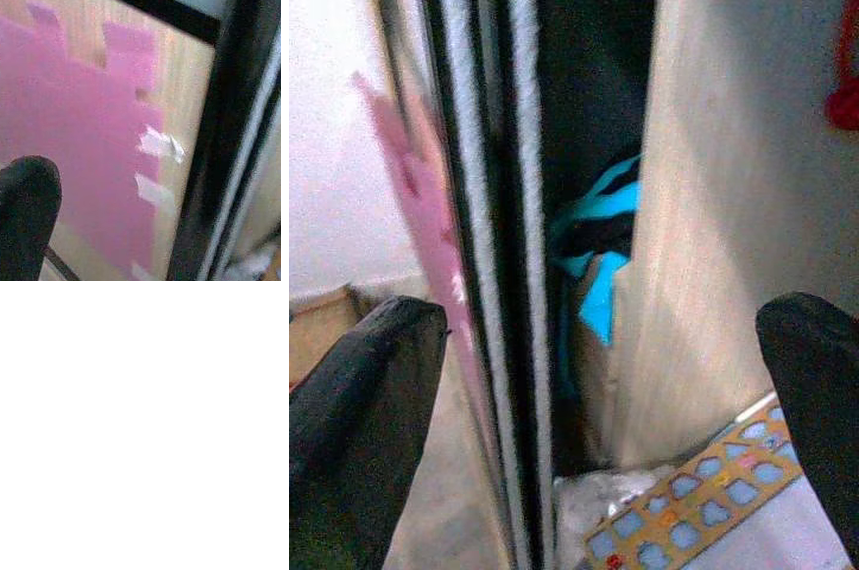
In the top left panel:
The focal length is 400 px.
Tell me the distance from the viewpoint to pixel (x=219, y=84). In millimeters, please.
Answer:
262 mm.
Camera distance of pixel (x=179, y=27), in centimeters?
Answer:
26.2 cm.
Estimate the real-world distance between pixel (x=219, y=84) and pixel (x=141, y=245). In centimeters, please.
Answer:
25.3 cm.
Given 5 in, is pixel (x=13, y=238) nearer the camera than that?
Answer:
Yes.
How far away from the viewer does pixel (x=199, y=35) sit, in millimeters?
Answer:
254 mm.
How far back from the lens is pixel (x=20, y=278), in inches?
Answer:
3.0 in.
